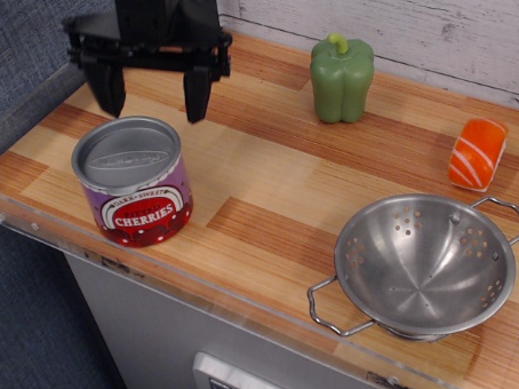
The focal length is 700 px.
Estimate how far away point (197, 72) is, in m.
0.434
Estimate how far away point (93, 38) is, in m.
0.435
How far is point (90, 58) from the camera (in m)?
0.429
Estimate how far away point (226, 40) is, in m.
0.430
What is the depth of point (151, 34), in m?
0.416
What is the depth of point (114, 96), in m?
0.465
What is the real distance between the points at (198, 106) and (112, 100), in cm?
5.7
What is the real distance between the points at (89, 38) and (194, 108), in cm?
7.7
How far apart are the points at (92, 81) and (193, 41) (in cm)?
7.3
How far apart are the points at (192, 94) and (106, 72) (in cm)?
5.5
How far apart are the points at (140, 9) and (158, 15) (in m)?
0.011
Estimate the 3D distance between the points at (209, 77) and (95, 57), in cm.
7.0
